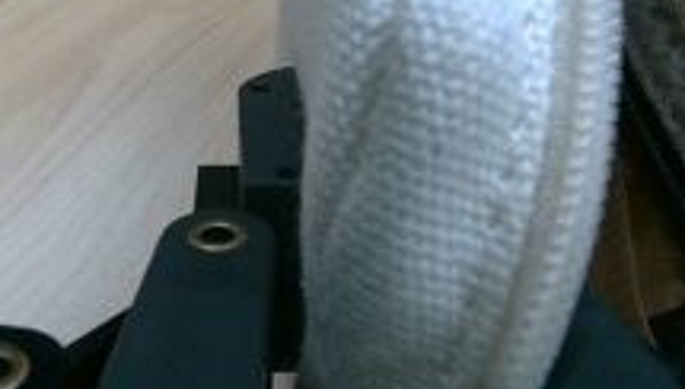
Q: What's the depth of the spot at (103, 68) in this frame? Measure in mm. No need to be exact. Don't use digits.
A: two hundred seventy-five millimetres
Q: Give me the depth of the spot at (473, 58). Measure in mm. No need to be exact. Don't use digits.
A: sixty-five millimetres
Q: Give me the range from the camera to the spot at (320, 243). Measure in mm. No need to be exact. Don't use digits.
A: seventy-six millimetres
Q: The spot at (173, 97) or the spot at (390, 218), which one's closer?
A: the spot at (390, 218)
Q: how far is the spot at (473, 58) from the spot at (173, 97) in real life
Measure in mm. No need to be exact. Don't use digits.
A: two hundred twenty-eight millimetres
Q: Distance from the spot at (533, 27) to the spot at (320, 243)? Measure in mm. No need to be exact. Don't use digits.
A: thirty-one millimetres
